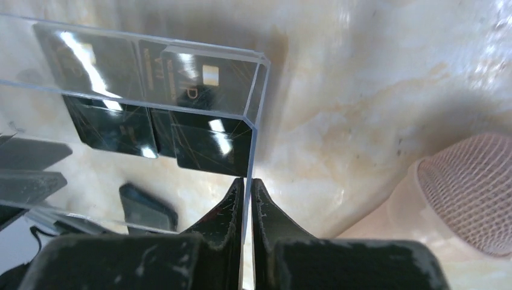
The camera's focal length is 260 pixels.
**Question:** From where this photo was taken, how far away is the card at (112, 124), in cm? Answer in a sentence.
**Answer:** The card at (112, 124) appears at a camera distance of 18.3 cm.

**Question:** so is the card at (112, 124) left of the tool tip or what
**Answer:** Yes

